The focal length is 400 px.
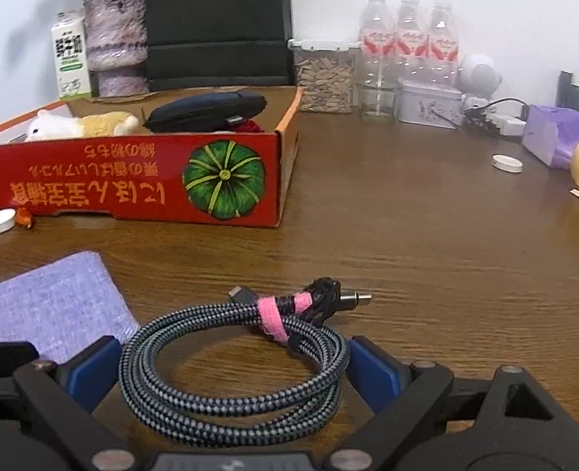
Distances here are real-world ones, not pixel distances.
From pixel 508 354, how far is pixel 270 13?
1.978ft

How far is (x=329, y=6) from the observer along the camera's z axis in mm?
679

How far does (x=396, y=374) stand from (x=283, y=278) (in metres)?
0.140

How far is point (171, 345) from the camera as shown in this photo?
0.621ft

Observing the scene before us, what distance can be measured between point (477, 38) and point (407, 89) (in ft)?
0.772

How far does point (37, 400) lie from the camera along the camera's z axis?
6.5 cm

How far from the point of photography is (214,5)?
60.1cm

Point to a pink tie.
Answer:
(271, 318)

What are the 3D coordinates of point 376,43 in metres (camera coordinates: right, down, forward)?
(0.161, -0.333, 0.643)

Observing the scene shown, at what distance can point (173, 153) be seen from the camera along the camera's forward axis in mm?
271

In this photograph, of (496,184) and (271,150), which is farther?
(496,184)

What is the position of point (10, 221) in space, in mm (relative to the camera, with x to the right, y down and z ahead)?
(-241, -14, 292)

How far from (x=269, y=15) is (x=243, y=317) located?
58.0cm

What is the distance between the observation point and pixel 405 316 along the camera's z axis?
21.4 cm

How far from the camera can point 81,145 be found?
27.2 centimetres

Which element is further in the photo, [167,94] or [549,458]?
[167,94]

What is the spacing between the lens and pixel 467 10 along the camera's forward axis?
2.093 feet
